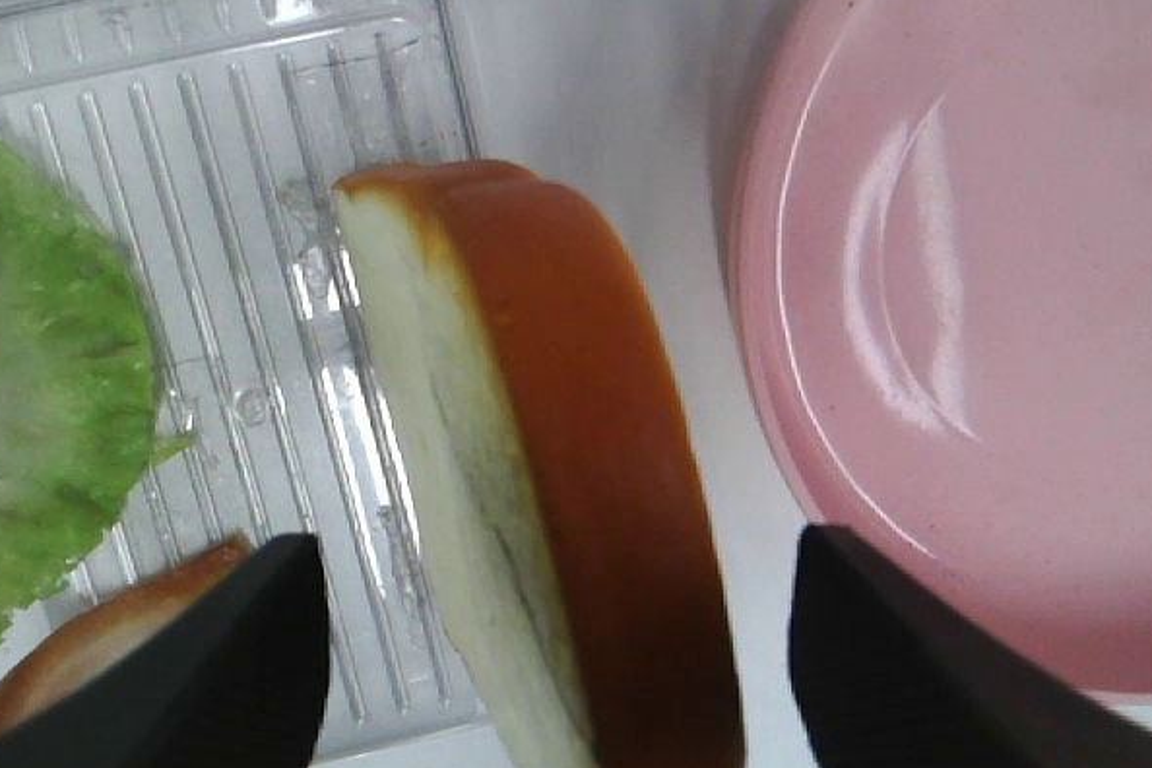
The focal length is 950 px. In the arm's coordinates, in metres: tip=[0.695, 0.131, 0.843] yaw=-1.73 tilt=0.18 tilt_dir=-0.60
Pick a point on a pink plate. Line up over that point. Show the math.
Pink plate: at (959, 231)
Spot straight below the gripper: (556, 596)
Error right in the image ≈ 0.106 m
Error up in the image ≈ 0.038 m
Image right, in the arm's axes = (cos(yaw), sin(yaw)) = (cos(-1.73), sin(-1.73)) = (-0.159, -0.987)
Image up, in the arm's axes = (-sin(yaw), cos(yaw)) = (0.987, -0.159)
Move = error right × image right + error up × image up = 0.106 × (-0.159, -0.987) + 0.038 × (0.987, -0.159) = (0.021, -0.111) m
New position = tip + move = (0.695, 0.131) + (0.021, -0.111) = (0.716, 0.020) m
Distance to move = √(0.021² + (-0.111)²) = 0.113 m
Lined up before the move (within 0.02 m)? 0.113 ≥ 0.02, so no
